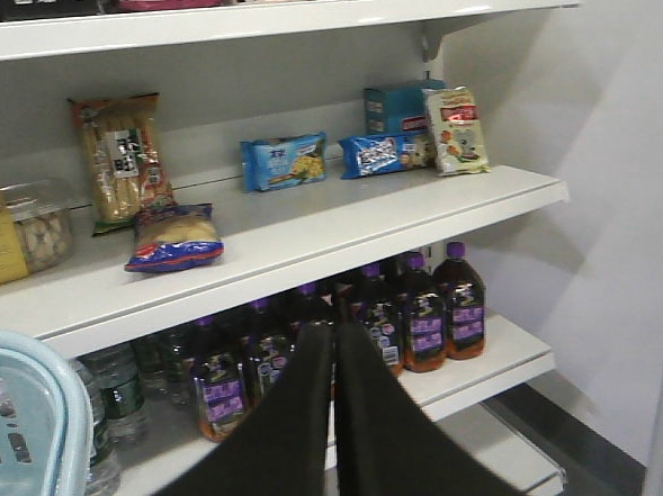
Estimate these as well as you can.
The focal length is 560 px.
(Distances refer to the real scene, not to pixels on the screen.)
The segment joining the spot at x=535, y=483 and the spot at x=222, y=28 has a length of 95.7 cm.
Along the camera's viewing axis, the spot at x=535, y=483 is 105.2 cm out.
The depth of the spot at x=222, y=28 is 55.7 cm.
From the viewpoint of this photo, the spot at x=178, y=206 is 83.3 cm away.
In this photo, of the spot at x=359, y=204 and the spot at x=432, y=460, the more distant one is the spot at x=359, y=204.
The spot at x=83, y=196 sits 89.1 cm from the camera.
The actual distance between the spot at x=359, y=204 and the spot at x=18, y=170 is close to 52.0 cm.
